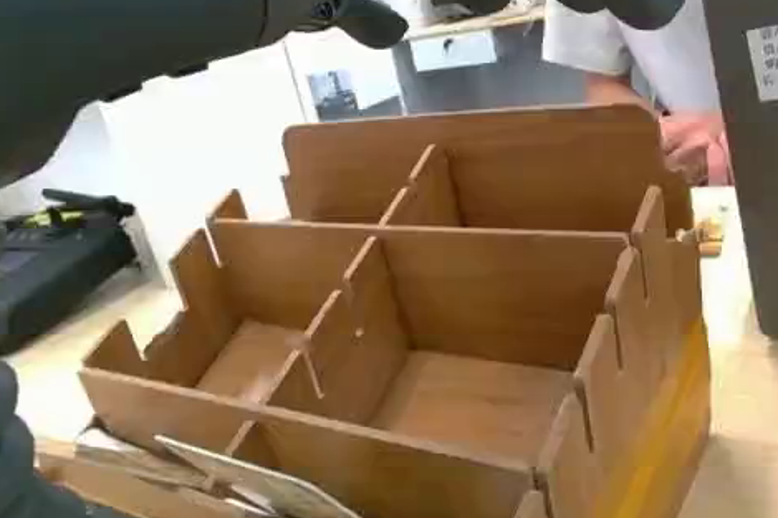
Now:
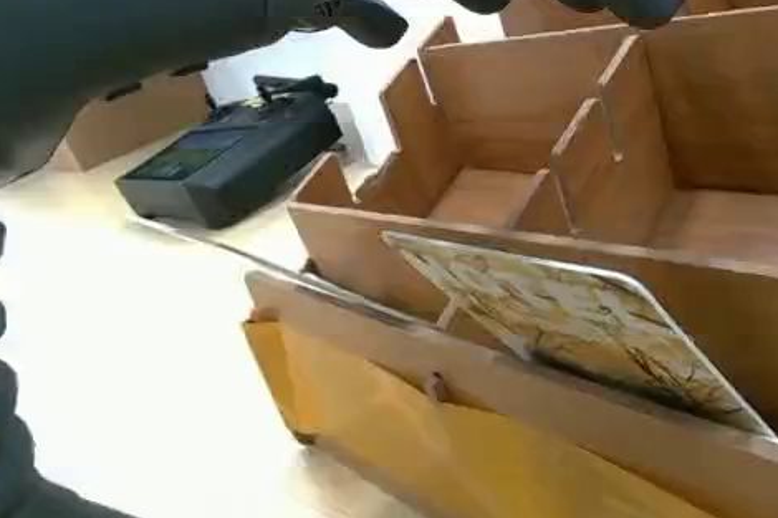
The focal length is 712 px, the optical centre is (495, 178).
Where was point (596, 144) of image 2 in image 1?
[341, 325]
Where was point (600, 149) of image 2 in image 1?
[344, 328]
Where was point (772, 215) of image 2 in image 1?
[474, 374]
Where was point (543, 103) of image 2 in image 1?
[310, 275]
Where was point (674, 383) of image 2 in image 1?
out of view
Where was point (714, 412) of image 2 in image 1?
out of view
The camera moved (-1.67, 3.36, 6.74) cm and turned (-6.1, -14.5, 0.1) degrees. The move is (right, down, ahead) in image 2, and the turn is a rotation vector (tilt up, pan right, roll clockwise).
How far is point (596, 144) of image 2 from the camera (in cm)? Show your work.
Match in image 1: (341, 325)
Lens distortion: small
With the camera's turn undone = (341, 325) rotated by (6.1, 14.5, -0.1) degrees = (525, 245)
Shift in y = 245 − 144 = 101 px
Pixels from centre = 245 − 178 = 67 px
Depth = (focal length × move down − pixels from centre × move ahead) / shift = (712 × 3.36 − 67 × 6.74) / 101 = (2392.32 − 451.58) / 101 = 1940.74 / 101 = 19.2 cm
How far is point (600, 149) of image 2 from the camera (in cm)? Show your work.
Match in image 1: (344, 328)
Lens distortion: small
With the camera's turn undone = (344, 328) rotated by (6.1, 14.5, -0.1) degrees = (528, 248)
Shift in y = 248 − 149 = 99 px
Pixels from centre = 248 − 178 = 70 px
Depth = (focal length × move down − pixels from centre × move ahead) / shift = (712 × 3.36 − 70 × 6.74) / 99 = (2392.32 − 471.8) / 99 = 1920.52 / 99 = 19.4 cm
